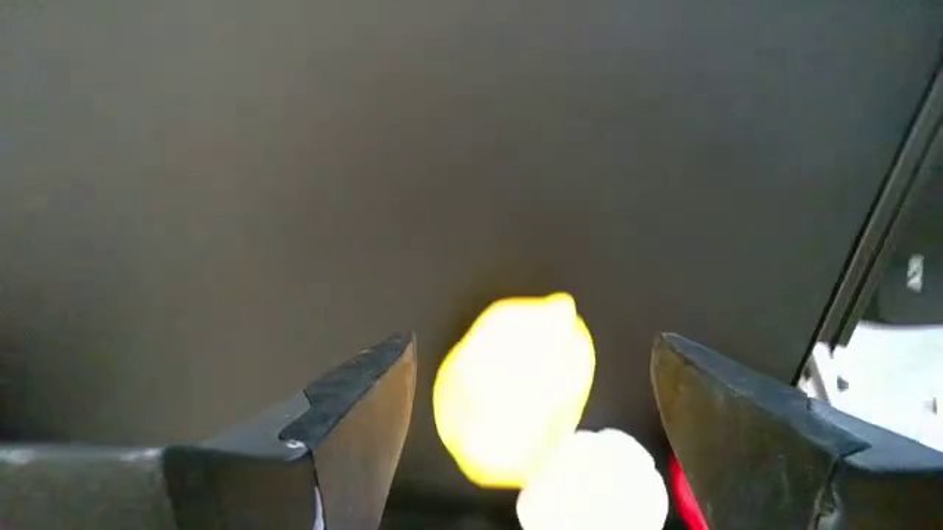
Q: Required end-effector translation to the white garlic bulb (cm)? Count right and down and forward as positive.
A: 3.4, 7.9, 4.4
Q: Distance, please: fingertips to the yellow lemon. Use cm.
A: 5.7
